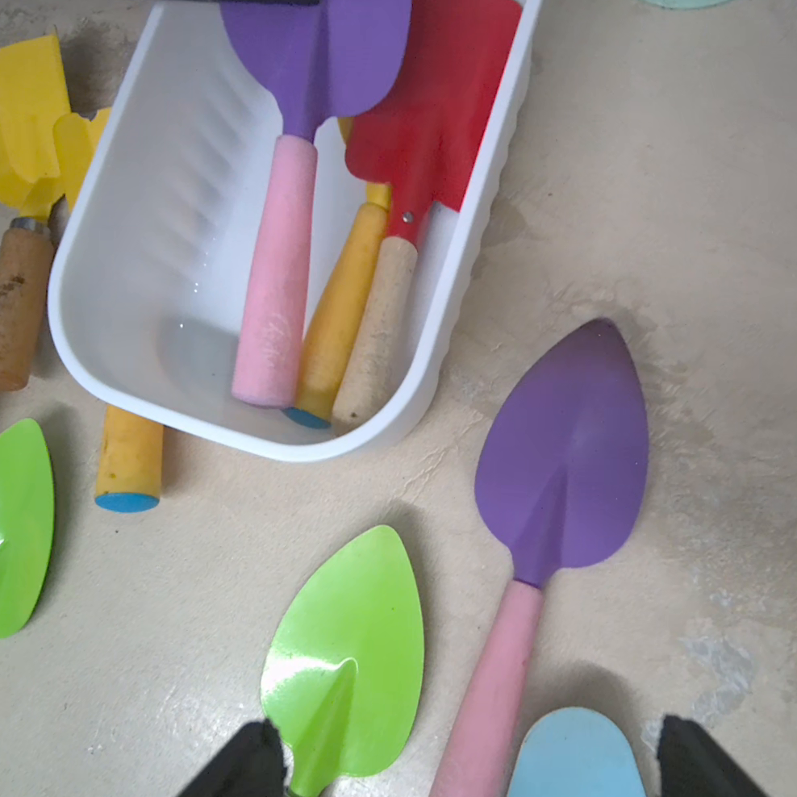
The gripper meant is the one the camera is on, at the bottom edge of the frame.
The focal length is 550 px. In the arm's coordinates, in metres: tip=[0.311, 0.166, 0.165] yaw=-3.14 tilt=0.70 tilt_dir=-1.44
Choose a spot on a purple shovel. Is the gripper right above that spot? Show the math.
Purple shovel: at (564, 457)
Spot straight below the gripper: (502, 657)
Error right in the image ≈ 0.028 m
Error up in the image ≈ 0.080 m
Image right, in the arm's axes = (cos(yaw), sin(yaw)) = (cos(-3.14), sin(-3.14)) = (-1.000, -0.002)
Image up, in the arm's axes = (-sin(yaw), cos(yaw)) = (0.002, -1.000)
Move = error right × image right + error up × image up = 0.028 × (-1.000, -0.002) + 0.080 × (0.002, -1.000) = (-0.028, -0.080) m
Target = tip + move = (0.311, 0.166) + (-0.028, -0.080) = (0.283, 0.086) m
Distance to move = √((-0.028)² + (-0.080)²) = 0.085 m
Lined up (within 0.02 m)? 0.085 ≥ 0.02, so no
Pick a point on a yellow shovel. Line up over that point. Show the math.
Yellow shovel: at (10, 84)
Spot straight below the gripper: (502, 657)
Error right in the image ≈ -0.277 m
Error up in the image ≈ 0.280 m
Image right, in the arm's axes = (cos(yaw), sin(yaw)) = (cos(-3.14), sin(-3.14)) = (-1.000, -0.002)
Image up, in the arm's axes = (-sin(yaw), cos(yaw)) = (0.002, -1.000)
Move = error right × image right + error up × image up = -0.277 × (-1.000, -0.002) + 0.280 × (0.002, -1.000) = (0.278, -0.279) m
Target = tip + move = (0.311, 0.166) + (0.278, -0.279) = (0.589, -0.113) m
Distance to move = √(0.278² + (-0.279)²) = 0.394 m
Lined up before the move (within 0.02 m)? 0.394 ≥ 0.02, so no
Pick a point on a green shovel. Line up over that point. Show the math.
Green shovel: at (348, 648)
Spot straight below the gripper: (502, 657)
Error right in the image ≈ -0.072 m
Error up in the image ≈ 0.000 m
Image right, in the arm's axes = (cos(yaw), sin(yaw)) = (cos(-3.14), sin(-3.14)) = (-1.000, -0.002)
Image up, in the arm's axes = (-sin(yaw), cos(yaw)) = (0.002, -1.000)
Move = error right × image right + error up × image up = -0.072 × (-1.000, -0.002) + 0.000 × (0.002, -1.000) = (0.072, 0.000) m
Target = tip + move = (0.311, 0.166) + (0.072, 0.000) = (0.383, 0.166) m
Distance to move = √(0.072² + 0.000²) = 0.072 m
Lined up before the move (within 0.02 m)? 0.072 ≥ 0.02, so no
